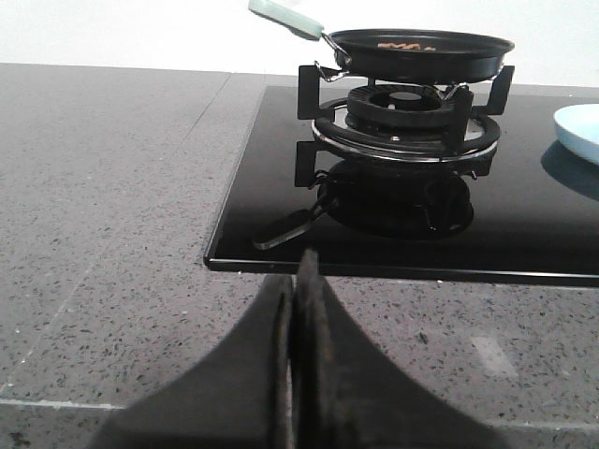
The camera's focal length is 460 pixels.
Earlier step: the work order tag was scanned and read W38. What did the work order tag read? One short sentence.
The work order tag read W38.
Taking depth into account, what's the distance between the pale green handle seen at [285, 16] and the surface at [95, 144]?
Around 20.1 centimetres
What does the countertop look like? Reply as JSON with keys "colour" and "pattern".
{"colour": "grey", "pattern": "speckled"}
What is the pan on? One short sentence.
The pan is on a burner stand on the black cooktop.
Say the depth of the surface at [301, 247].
Around 26.7 centimetres
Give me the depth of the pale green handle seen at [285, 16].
Around 36.2 centimetres
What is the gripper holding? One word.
Nothing
